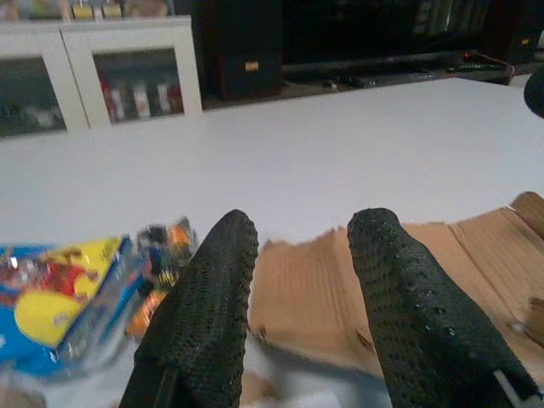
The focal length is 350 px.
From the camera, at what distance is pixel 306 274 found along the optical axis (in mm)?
255

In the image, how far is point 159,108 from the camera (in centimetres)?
107.8

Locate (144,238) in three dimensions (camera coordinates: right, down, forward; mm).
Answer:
(-98, 26, 268)

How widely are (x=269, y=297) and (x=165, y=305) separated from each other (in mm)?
178

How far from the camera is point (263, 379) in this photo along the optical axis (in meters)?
0.182

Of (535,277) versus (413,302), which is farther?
(535,277)

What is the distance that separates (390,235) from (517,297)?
19.6cm

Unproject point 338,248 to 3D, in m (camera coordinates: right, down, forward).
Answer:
(0.052, 0.034, 0.268)

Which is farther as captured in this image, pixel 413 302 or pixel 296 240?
pixel 296 240

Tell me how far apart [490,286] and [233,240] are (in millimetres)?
222

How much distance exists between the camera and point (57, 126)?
3.217 feet

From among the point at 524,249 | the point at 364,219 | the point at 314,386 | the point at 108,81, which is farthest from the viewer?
the point at 108,81

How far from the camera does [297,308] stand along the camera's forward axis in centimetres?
22.5

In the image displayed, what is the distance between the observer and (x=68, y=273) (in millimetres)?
244

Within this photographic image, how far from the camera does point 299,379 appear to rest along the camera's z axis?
0.595 feet

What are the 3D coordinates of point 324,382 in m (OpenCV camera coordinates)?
(0.028, 0.093, 0.179)

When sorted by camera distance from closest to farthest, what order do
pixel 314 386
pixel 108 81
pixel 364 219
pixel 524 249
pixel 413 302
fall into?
pixel 413 302
pixel 364 219
pixel 314 386
pixel 524 249
pixel 108 81

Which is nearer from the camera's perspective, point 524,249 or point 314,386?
point 314,386

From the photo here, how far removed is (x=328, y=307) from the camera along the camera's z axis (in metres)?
0.224

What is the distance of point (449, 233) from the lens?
11.09 inches

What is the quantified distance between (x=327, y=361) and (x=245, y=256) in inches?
5.20

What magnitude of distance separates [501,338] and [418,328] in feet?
0.043

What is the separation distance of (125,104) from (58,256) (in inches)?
35.36
